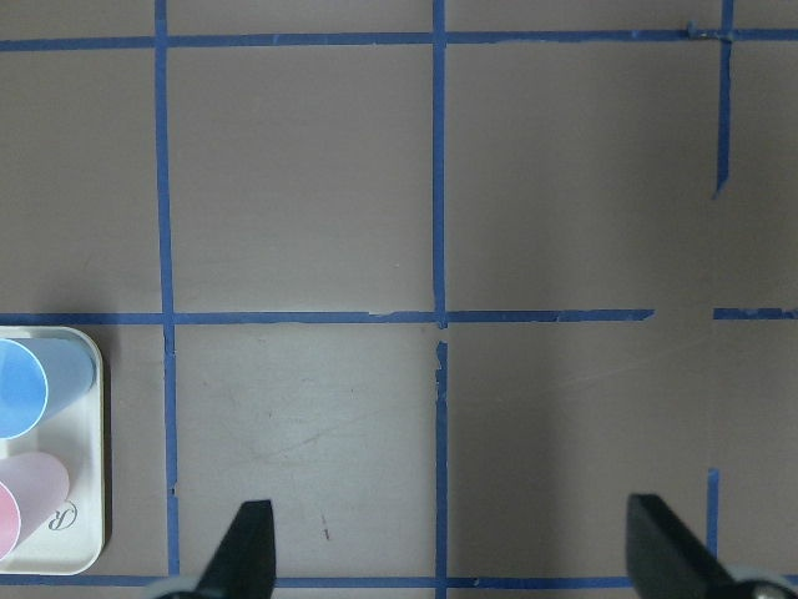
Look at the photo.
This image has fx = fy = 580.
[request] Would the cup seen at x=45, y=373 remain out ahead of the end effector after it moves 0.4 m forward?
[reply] No
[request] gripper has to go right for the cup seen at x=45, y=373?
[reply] No
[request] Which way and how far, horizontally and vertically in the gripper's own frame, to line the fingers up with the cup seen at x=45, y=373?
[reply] Left 0.279 m, down 0.026 m
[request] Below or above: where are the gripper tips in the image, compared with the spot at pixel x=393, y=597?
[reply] Above
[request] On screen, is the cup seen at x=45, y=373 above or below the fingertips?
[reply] Above
